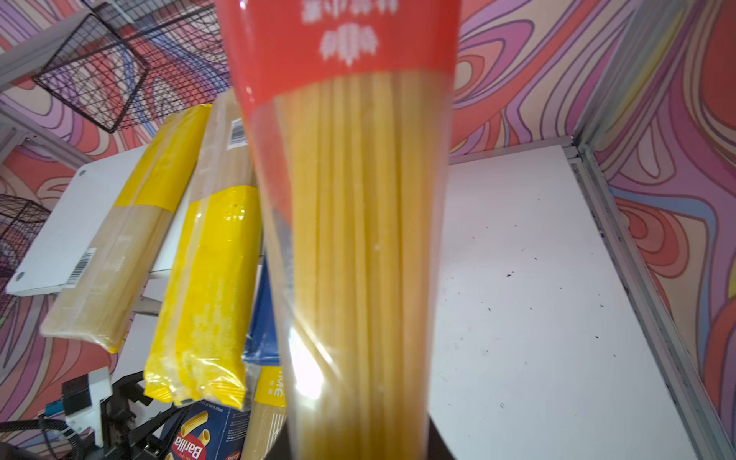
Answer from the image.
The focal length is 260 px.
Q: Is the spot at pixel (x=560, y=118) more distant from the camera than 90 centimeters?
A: nope
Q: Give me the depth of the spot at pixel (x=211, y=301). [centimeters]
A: The camera is 18.4 centimeters from the spot at pixel (x=211, y=301).
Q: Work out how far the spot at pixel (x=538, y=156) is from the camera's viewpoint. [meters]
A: Roughly 0.550 meters.
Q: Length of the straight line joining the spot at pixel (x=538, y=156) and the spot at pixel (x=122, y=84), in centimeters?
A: Estimated: 87.2 centimeters.
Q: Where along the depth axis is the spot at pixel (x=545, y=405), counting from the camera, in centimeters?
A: It's about 37.9 centimeters away.
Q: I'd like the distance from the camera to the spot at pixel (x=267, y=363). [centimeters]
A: 14.4 centimeters from the camera.
